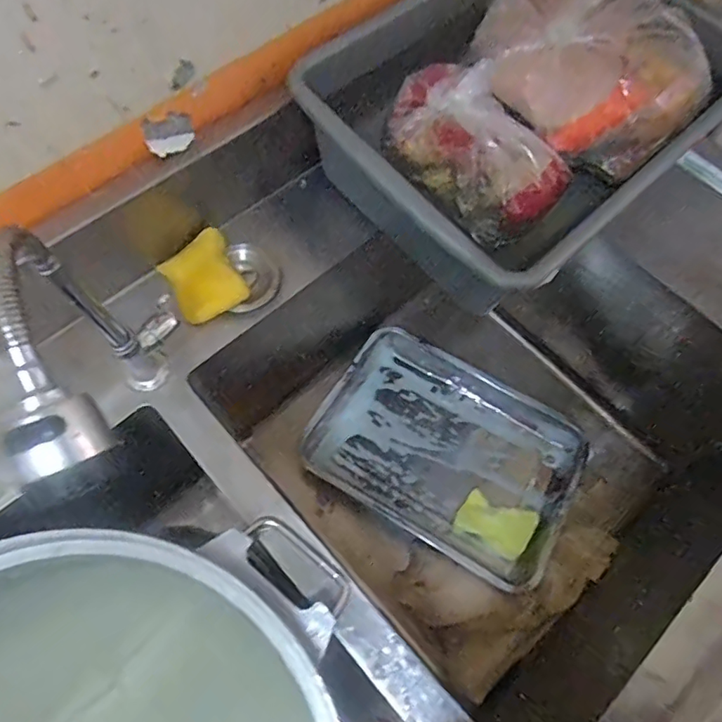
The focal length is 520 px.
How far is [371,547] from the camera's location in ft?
2.54

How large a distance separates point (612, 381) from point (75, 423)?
2.560 feet

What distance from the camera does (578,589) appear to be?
27.30 inches

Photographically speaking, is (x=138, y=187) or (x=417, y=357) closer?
(x=138, y=187)

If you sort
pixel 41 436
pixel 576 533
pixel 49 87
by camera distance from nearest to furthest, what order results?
pixel 41 436, pixel 49 87, pixel 576 533

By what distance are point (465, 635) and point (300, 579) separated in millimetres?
334

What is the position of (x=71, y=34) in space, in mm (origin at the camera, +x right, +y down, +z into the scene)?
(-219, -247, 395)

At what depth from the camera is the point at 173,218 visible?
0.63m

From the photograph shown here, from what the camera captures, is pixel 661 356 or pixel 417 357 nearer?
pixel 661 356

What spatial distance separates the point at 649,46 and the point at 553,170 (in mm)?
179

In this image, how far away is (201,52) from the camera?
1.587ft

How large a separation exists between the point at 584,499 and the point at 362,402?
36.8 centimetres

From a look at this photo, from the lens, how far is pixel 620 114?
1.766ft

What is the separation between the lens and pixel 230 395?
826 millimetres

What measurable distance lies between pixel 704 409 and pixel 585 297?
221mm

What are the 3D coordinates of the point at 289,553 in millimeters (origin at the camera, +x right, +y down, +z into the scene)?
(-67, 180, 489)

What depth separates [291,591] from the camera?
480 mm

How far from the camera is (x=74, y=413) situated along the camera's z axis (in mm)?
265

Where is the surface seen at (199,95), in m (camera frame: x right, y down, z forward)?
(-0.157, -0.257, 0.506)

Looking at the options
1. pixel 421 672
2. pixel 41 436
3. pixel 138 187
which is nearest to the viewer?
pixel 41 436

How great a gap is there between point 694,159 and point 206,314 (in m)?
0.64

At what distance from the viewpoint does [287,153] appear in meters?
0.70

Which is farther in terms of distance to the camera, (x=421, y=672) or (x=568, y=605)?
(x=568, y=605)
